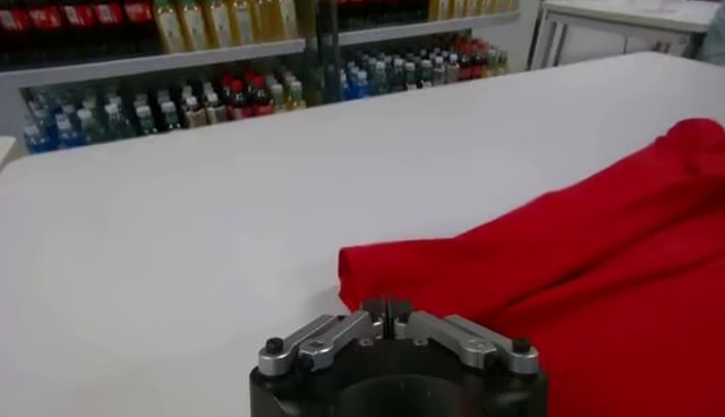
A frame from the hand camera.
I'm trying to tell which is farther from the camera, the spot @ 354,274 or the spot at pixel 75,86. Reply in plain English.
Probably the spot at pixel 75,86.

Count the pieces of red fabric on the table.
One

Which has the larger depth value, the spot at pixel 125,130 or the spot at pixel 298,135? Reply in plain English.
It's the spot at pixel 125,130.

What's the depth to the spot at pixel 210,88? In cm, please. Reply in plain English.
128.7 cm.

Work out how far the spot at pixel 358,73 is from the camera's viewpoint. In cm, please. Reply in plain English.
I'd say 144.5 cm.

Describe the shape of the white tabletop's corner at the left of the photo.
Rounded

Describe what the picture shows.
A black and silver gripper is at the edge of a piece of red fabric lying on a white table, with shelves of bottled drinks in the background.

